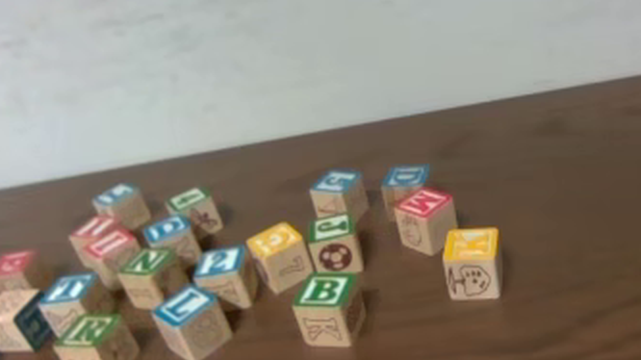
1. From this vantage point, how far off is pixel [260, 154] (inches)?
24.6 inches
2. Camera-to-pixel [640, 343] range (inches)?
11.7 inches
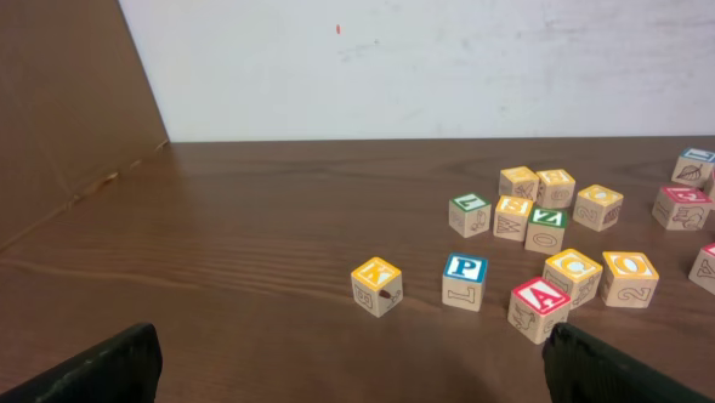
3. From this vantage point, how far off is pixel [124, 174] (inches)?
24.4 inches
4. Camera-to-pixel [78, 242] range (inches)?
18.0 inches
